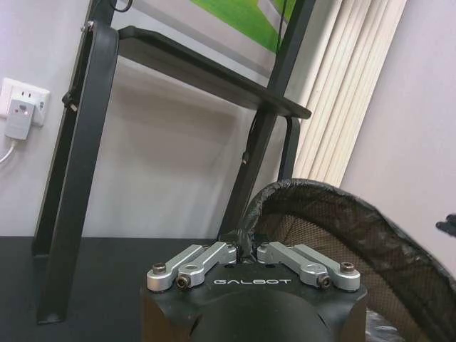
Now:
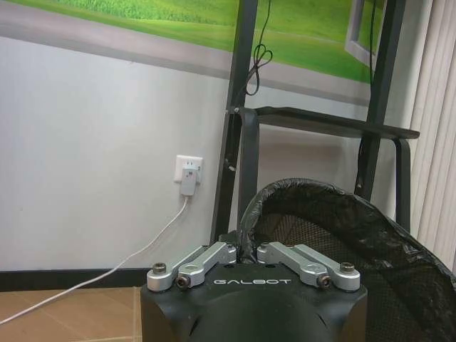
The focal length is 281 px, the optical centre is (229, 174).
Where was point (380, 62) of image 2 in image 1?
[290, 29]
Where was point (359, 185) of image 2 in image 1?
[244, 161]
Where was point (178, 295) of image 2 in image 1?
on the gripper
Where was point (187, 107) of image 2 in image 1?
[29, 9]
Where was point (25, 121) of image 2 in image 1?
out of view
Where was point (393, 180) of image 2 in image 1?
[280, 162]
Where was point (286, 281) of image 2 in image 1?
on the gripper
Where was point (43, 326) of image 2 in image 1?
out of view
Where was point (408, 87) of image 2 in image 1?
[311, 65]
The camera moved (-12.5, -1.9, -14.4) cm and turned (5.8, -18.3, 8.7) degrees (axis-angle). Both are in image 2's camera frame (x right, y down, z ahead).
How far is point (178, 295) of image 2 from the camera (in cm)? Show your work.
Match in image 1: it moves with the camera, so can't triangulate
Depth by eye ~ 12.5 cm
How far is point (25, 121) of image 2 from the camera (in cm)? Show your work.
Match in image 1: out of view, so can't triangulate
Depth by eye ~ 74.7 cm
